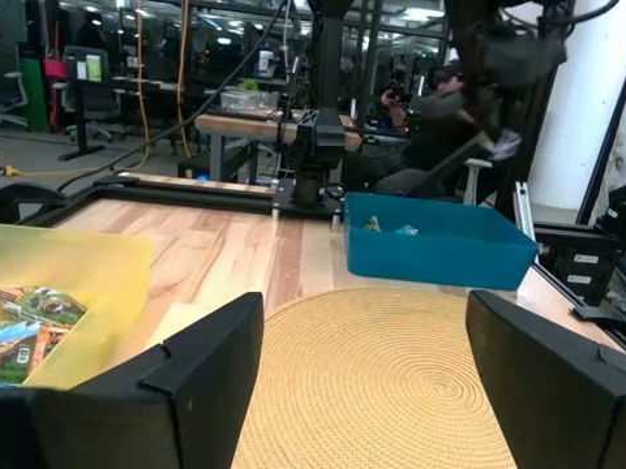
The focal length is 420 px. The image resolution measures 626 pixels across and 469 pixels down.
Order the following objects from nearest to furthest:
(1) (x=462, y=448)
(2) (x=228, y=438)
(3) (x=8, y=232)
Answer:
(2) (x=228, y=438) < (1) (x=462, y=448) < (3) (x=8, y=232)

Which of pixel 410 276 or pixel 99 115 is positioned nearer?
pixel 410 276

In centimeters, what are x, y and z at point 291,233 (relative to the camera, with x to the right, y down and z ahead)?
(-3.4, -0.1, 68.5)

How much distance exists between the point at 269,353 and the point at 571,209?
12.332 feet

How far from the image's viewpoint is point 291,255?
1.976 feet

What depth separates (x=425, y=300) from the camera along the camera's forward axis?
51.6 cm

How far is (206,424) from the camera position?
7.1 centimetres

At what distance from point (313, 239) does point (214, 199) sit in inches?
8.62

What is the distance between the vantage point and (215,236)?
2.114ft

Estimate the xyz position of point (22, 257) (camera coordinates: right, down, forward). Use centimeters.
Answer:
(-29.8, 2.4, 44.3)

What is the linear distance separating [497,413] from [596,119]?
3896mm

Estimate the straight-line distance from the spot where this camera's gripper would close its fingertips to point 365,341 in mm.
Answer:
330

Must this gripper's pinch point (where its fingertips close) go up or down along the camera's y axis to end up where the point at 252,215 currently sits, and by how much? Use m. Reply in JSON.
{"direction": "up", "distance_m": 0.053}

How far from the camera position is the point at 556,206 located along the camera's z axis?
3.53 meters

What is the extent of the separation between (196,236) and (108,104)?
159.34 inches

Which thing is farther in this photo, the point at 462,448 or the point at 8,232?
the point at 8,232

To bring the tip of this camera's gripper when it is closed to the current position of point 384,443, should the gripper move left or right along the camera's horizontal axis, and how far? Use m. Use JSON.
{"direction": "right", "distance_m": 0.038}

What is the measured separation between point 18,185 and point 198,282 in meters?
0.35

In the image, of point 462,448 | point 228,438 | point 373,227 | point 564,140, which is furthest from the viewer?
point 564,140

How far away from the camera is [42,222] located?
60.6 cm

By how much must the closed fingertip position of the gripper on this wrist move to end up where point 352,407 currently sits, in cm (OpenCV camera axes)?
(1.7, 11.9, 22.8)

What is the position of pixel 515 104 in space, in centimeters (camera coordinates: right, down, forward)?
(23.9, -15.3, 48.6)

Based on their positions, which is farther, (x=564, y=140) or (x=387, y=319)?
(x=564, y=140)

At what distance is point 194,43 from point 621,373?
4227 millimetres

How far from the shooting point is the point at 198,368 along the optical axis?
6.8 cm

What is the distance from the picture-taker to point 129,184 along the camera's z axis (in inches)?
31.79

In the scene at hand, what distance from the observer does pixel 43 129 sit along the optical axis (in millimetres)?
4367
